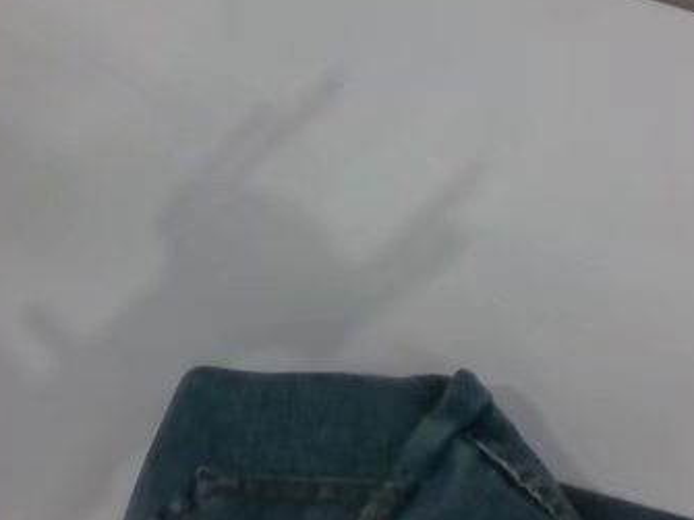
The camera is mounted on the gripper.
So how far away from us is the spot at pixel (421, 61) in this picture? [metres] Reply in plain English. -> I'd say 0.458 metres.
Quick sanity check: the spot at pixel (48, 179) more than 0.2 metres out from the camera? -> Yes
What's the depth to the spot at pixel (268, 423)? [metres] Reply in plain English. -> 0.371 metres.
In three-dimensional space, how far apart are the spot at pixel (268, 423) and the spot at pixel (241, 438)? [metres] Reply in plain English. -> 0.009 metres or so.
